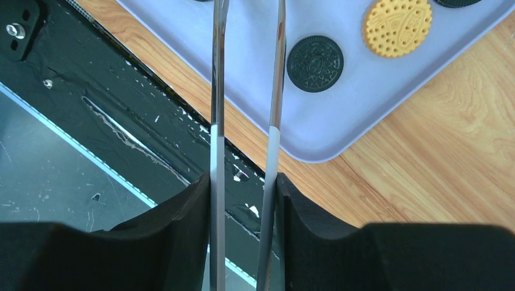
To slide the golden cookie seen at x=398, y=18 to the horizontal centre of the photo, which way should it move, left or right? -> left
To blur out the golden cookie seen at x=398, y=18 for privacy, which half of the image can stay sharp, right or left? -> left
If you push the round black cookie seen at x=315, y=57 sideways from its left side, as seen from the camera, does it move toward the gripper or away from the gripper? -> away from the gripper
